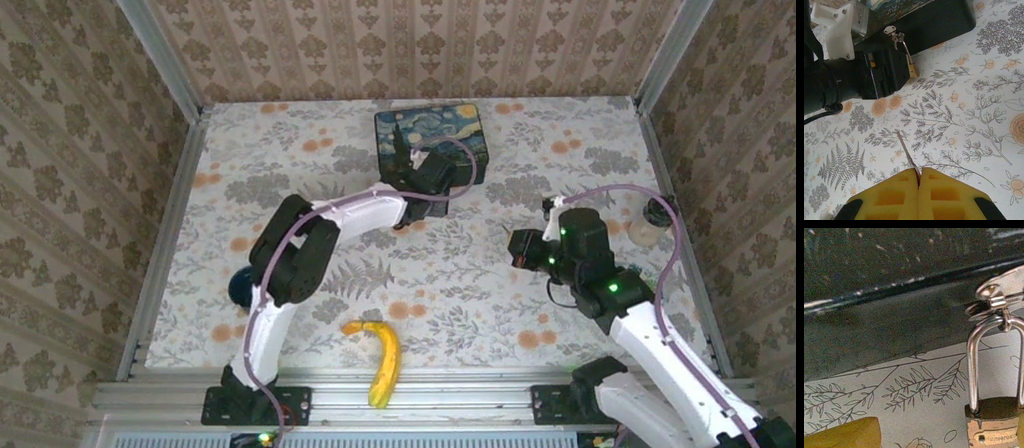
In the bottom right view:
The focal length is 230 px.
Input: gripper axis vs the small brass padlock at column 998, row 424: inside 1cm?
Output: no
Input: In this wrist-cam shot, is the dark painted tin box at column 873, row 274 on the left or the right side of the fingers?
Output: left
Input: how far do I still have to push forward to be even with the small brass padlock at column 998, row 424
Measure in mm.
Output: 6
